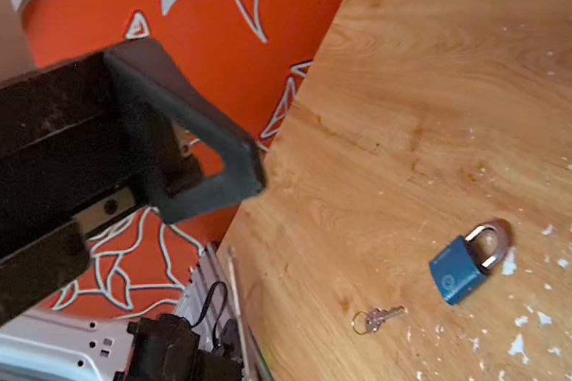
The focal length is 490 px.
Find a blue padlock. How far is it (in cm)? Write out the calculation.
Pixel: (460, 266)
Edges: (438, 288), (505, 228)
Size in the image = √((505 − 438)² + (288 − 228)²) = 90 px
Physical size ≈ 6.4 cm
Depth = focal length × physical size ÷ size in the image = 490 × 6.4 ÷ 90 = 34.8 cm
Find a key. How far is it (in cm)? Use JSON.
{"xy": [368, 321], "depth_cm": 43.8}
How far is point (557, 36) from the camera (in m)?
0.39
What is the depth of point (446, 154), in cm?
44.1
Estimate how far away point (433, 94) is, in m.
0.49
